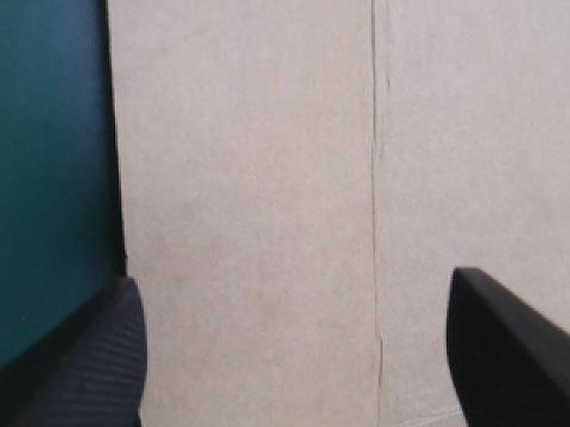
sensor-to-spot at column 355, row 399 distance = 25.2 cm
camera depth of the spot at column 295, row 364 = 24.0 cm
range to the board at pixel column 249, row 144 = 22.0 cm
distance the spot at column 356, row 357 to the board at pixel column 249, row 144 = 10.0 cm
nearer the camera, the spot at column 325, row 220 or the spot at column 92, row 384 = the spot at column 92, row 384
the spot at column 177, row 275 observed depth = 21.7 cm
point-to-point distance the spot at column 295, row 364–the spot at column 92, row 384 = 15.3 cm
